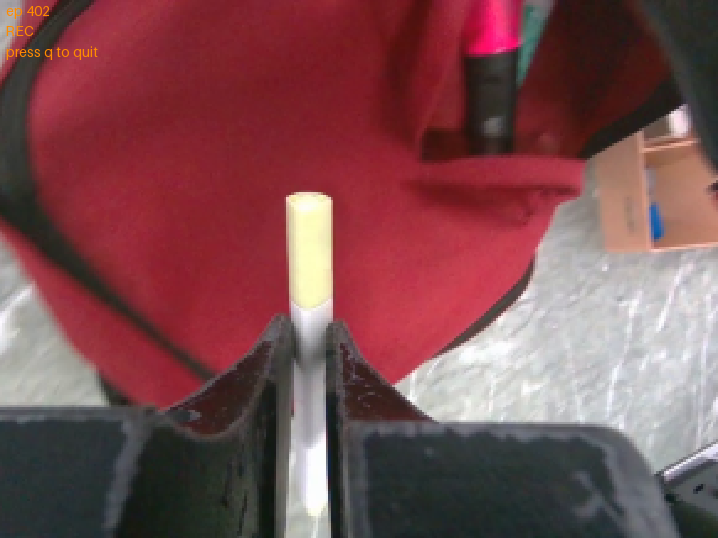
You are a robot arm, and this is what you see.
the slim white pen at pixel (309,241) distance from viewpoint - 126 millimeters
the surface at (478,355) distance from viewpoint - 376 millimeters
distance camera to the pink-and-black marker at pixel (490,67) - 251 millimeters
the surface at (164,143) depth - 196 millimeters
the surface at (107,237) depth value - 195 millimeters
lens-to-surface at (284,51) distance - 212 millimeters
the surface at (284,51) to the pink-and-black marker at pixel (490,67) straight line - 107 millimeters
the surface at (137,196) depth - 200 millimeters
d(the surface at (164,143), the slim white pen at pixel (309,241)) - 107 millimeters
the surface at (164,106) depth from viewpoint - 188 millimeters
